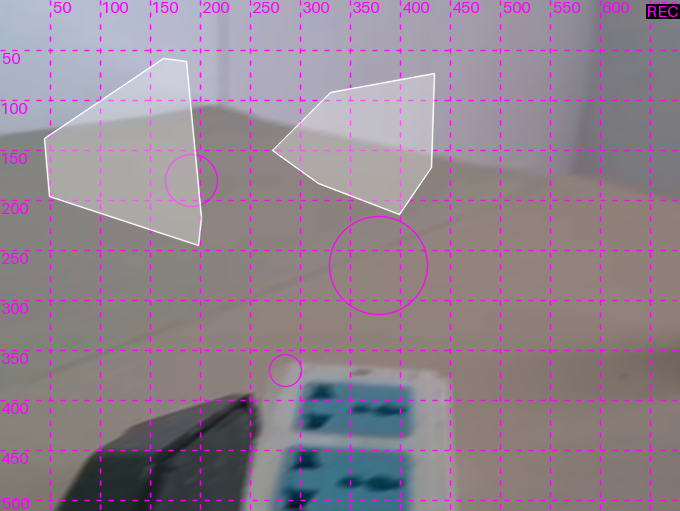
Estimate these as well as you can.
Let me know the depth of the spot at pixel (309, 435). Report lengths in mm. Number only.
243
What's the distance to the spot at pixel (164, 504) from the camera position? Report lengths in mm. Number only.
75
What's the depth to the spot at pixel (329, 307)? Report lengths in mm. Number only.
444
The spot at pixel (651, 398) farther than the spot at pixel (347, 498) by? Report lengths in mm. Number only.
149
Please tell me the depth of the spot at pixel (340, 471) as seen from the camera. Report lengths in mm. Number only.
225
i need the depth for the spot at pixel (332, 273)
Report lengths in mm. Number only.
493
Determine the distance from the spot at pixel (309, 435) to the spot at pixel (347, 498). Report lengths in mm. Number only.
32
